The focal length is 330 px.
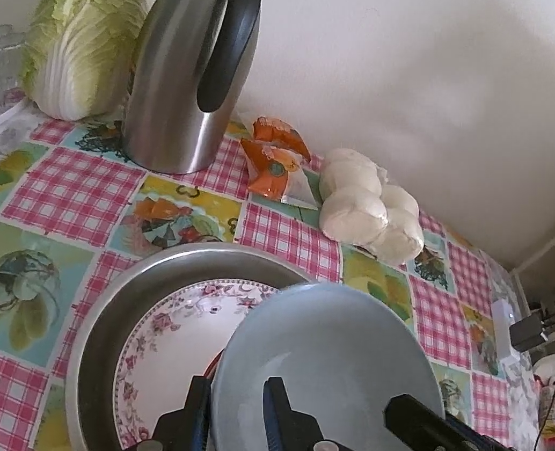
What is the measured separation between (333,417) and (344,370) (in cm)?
2.4

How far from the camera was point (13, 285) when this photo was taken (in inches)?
8.37

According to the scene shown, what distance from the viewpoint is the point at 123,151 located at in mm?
368

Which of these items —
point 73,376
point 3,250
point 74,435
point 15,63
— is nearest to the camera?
point 74,435

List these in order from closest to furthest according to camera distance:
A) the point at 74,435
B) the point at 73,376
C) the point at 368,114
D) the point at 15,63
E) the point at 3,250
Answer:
the point at 74,435 → the point at 73,376 → the point at 3,250 → the point at 15,63 → the point at 368,114

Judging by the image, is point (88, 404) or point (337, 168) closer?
point (88, 404)

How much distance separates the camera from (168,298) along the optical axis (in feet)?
0.68

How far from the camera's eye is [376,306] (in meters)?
0.14

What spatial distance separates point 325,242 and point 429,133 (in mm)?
309

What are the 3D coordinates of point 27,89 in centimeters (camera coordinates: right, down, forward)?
(-30.0, -19.6, 30.7)

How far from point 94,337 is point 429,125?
568 mm

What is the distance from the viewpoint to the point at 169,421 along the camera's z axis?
7.8cm

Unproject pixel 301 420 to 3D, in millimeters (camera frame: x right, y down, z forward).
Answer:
(9, 56, 84)

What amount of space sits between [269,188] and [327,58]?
245 millimetres

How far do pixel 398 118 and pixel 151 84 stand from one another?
393mm

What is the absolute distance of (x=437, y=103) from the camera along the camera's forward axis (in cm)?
48.5

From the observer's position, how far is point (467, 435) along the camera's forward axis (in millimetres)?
112

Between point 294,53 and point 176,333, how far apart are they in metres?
0.43

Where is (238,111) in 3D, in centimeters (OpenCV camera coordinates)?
(-5.8, -19.0, 52.0)

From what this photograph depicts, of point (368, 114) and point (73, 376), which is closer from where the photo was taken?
point (73, 376)

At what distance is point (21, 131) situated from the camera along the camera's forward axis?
1.062 feet

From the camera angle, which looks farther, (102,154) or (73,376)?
(102,154)

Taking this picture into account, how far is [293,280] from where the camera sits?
0.898ft
